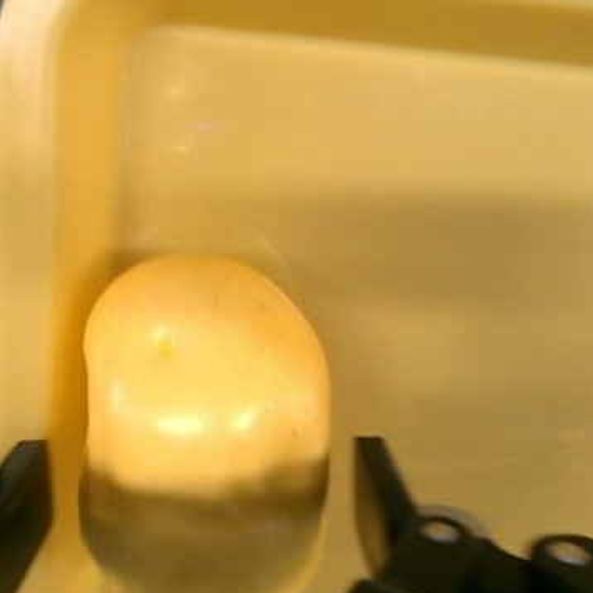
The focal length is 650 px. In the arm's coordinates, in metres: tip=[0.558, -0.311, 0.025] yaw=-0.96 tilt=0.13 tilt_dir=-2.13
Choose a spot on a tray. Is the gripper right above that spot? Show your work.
Tray: at (488, 144)
Going straight down, the gripper lands at: (202, 491)
Offset right in the picture ~ 0.080 m
Offset up in the picture ~ 0.085 m
Picture right, in the arm's axes = (cos(yaw), sin(yaw)) = (cos(-0.96), sin(-0.96)) = (0.574, -0.819)
Picture up, in the arm's axes = (-sin(yaw), cos(yaw)) = (0.819, 0.574)
Move = offset right * picture right + offset up * picture up = 0.080 * (0.574, -0.819) + 0.085 * (0.819, 0.574) = (0.116, -0.017) m
Goal = tip + move = (0.558, -0.311) + (0.116, -0.017) = (0.674, -0.328) m
Length of the move = sqrt(0.116**2 + (-0.017)**2) = 0.117 m
Lined up (within 0.02 m)? 0.117 >= 0.02, so no
